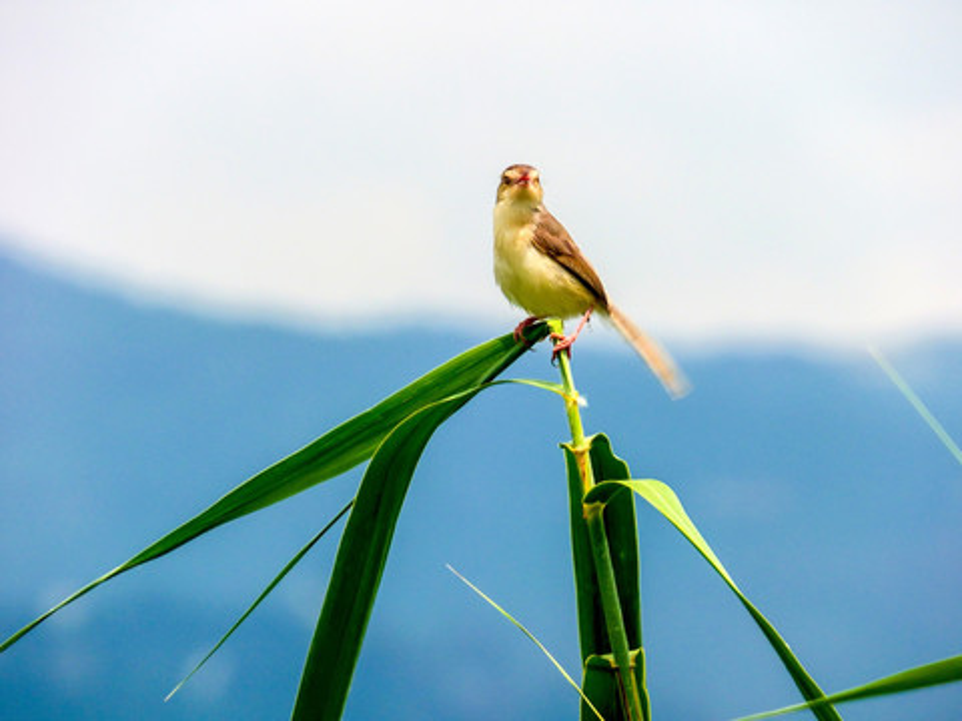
Q1. gripper aperture needed for the small bird @ (558,273) in centimeters? Format: JSON
A1. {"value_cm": 4.0}

Q2. Camera distance of the small bird @ (558,273) in centimeters? Format: JSON
A2. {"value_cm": 56.9}

